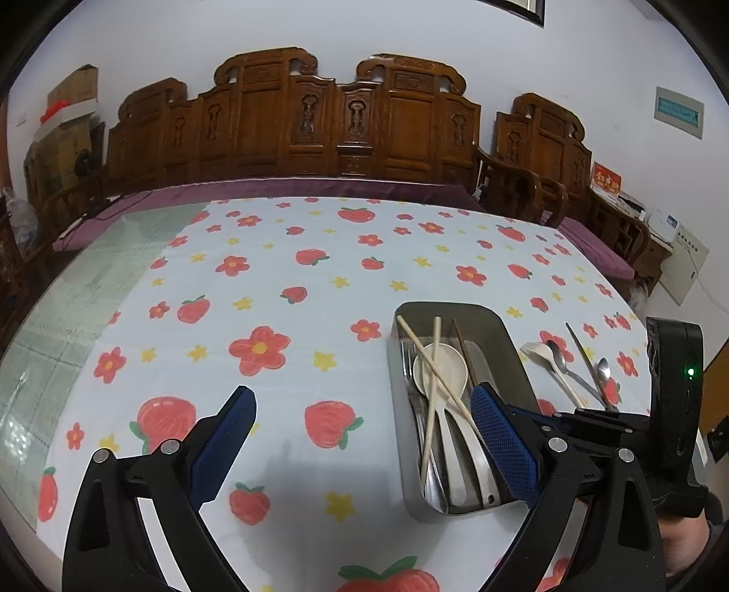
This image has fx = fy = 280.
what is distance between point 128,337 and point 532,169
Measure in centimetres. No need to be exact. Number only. 171
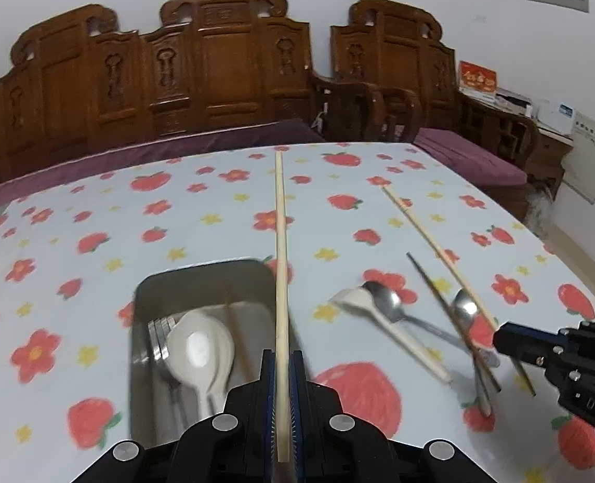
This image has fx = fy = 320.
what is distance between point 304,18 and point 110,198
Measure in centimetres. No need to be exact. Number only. 119
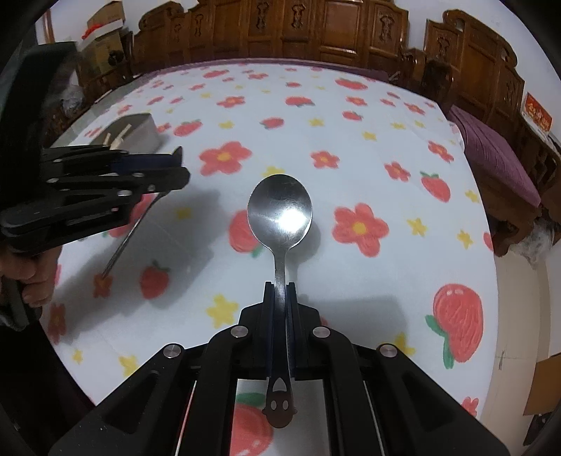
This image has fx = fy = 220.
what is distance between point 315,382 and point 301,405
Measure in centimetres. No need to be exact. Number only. 2
